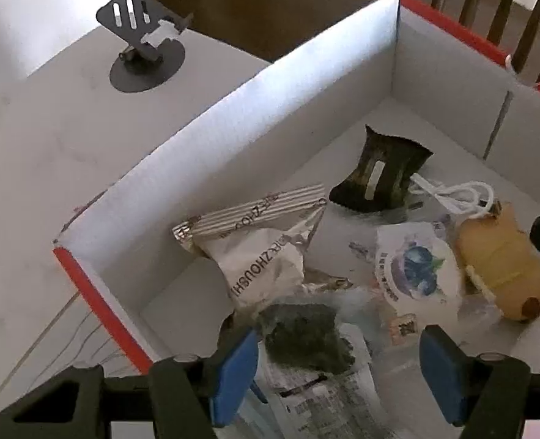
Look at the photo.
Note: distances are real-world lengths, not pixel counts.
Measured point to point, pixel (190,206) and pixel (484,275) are 19.2 cm apart.
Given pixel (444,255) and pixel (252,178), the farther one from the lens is pixel (252,178).
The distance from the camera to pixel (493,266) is 25.7 cm.
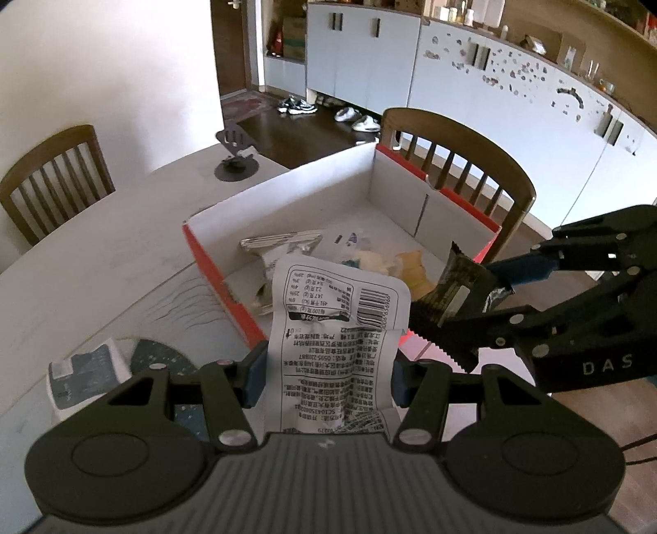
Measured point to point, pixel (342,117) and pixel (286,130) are 43.4 cm apart.
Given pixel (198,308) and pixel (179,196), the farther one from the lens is pixel (179,196).
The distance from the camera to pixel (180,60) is 83.5 cm.
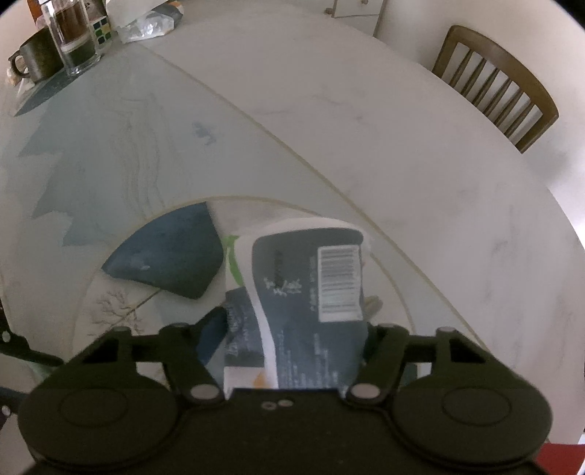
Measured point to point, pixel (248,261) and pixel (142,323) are 9.8 cm apart.
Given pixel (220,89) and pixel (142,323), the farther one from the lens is pixel (220,89).
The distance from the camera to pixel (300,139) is 22.0 cm.
